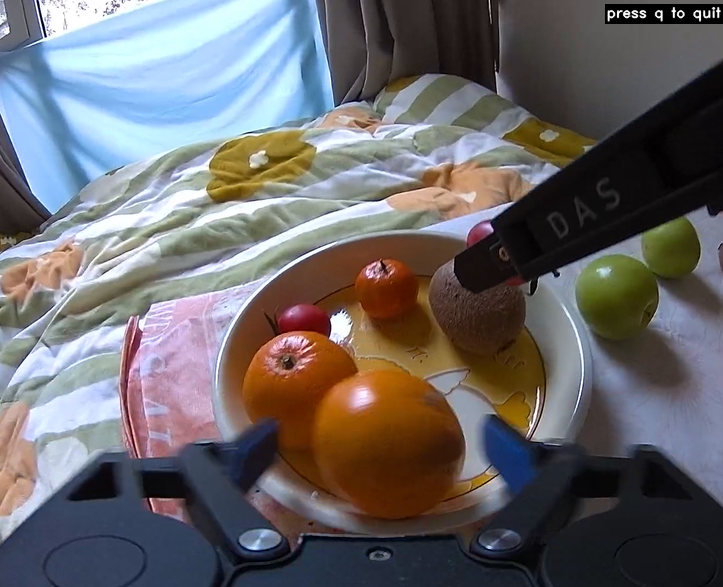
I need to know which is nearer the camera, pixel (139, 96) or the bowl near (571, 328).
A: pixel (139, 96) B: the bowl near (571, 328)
B: the bowl near (571, 328)
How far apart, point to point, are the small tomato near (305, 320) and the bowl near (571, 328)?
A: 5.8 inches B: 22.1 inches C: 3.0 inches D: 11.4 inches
A: 5.8 inches
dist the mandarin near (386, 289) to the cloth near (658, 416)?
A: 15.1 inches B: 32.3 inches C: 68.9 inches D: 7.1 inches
D: 7.1 inches
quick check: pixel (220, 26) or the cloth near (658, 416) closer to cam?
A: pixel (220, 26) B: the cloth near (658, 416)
B: the cloth near (658, 416)
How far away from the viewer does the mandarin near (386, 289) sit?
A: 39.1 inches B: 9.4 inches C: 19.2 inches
B: 9.4 inches
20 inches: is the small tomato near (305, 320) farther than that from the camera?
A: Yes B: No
B: No
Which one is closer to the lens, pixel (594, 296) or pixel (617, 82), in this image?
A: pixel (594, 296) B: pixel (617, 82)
A: pixel (594, 296)
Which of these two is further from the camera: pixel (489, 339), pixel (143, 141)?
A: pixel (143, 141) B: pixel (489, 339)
A: pixel (143, 141)
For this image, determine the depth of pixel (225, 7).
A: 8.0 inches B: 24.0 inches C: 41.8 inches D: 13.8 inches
C: 41.8 inches
